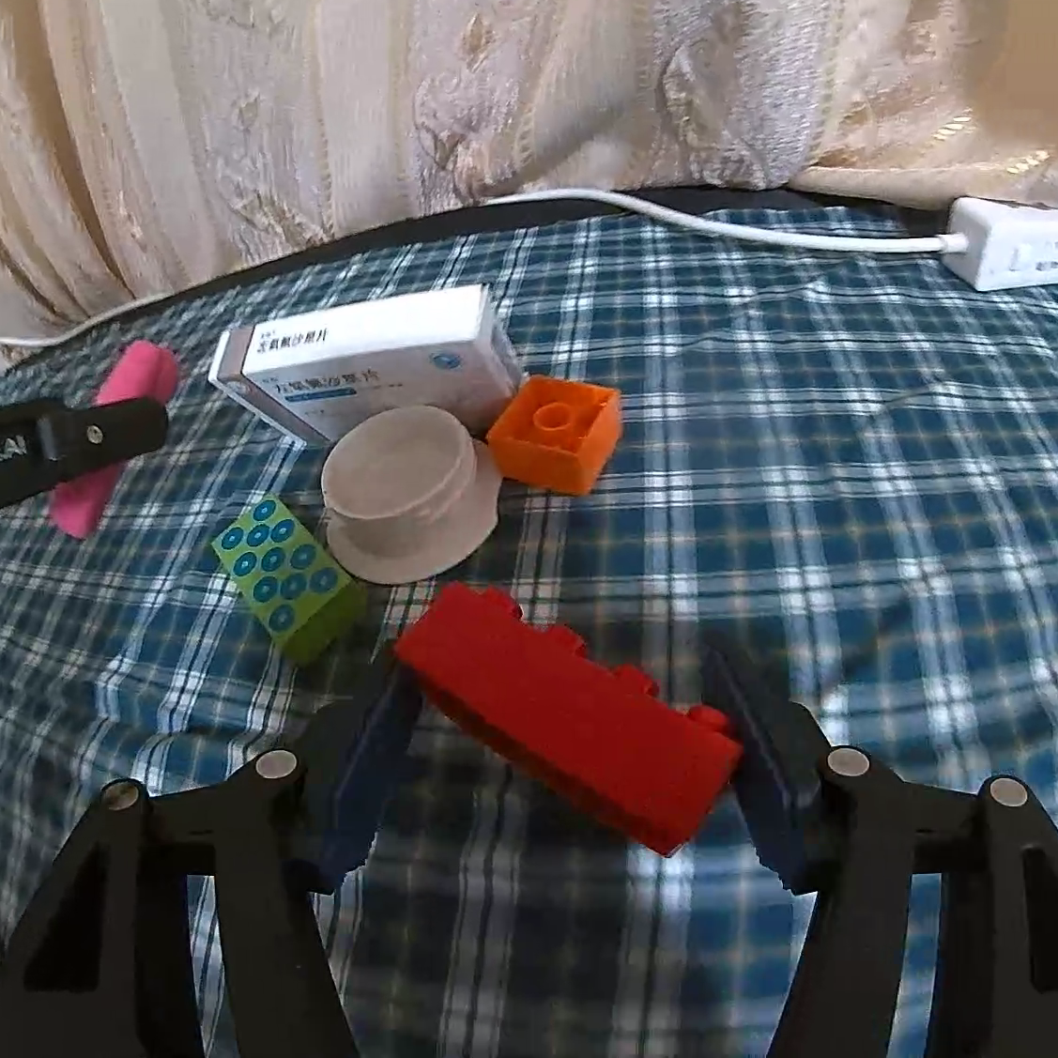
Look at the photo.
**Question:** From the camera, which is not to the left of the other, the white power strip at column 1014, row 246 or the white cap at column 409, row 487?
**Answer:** The white power strip

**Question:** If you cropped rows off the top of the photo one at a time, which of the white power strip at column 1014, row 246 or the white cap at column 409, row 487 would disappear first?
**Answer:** The white power strip

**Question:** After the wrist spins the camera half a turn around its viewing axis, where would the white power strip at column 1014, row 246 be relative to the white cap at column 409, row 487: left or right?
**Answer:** Left

